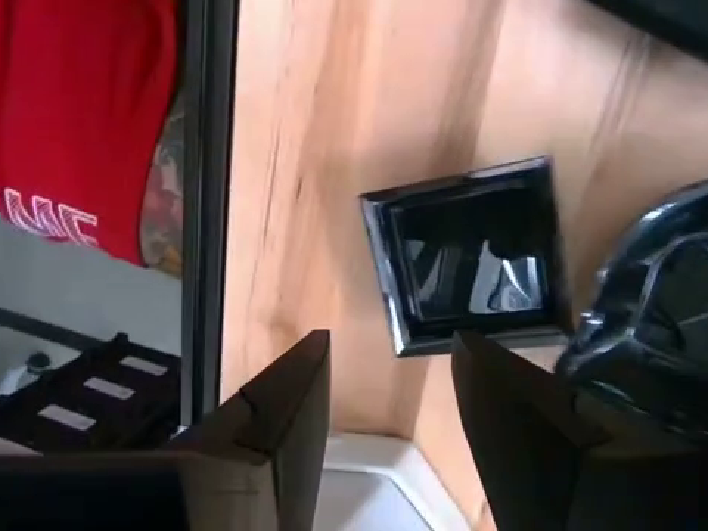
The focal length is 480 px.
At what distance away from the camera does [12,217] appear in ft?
1.346

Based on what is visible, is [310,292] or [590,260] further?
[310,292]

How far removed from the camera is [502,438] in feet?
0.257

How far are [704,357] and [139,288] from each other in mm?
1209

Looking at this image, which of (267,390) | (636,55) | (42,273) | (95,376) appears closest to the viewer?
(267,390)

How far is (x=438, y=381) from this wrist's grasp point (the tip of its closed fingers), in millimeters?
94

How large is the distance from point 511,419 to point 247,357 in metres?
0.164

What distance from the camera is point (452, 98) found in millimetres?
163

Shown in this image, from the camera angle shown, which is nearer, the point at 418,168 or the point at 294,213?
the point at 418,168

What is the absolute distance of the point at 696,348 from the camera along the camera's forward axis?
142 mm

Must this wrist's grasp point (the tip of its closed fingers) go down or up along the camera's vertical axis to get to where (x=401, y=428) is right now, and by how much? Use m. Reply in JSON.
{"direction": "down", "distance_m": 0.052}

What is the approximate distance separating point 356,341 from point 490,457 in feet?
0.390

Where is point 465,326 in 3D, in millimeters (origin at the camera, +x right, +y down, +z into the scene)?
(41, 23, 178)

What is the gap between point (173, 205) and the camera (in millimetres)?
365

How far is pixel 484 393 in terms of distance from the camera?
3.35 inches

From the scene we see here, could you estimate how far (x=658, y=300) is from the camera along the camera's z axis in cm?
14.3

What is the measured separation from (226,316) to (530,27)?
165mm

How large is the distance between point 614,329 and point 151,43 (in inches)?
15.02

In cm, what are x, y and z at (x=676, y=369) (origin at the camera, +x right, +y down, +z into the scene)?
(9.8, 3.2, 14.5)

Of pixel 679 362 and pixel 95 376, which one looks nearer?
pixel 679 362

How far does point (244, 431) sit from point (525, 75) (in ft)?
0.465

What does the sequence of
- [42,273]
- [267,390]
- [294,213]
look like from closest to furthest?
[267,390]
[294,213]
[42,273]

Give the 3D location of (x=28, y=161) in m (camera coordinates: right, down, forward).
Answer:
(-0.268, -0.086, 0.389)

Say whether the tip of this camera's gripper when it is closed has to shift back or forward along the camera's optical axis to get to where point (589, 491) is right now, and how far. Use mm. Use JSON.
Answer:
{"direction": "back", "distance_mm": 54}

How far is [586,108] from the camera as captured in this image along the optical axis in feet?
0.495

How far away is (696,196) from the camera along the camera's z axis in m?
0.133

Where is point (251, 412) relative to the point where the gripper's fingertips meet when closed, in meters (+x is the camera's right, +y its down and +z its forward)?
(-0.025, 0.002, -0.042)
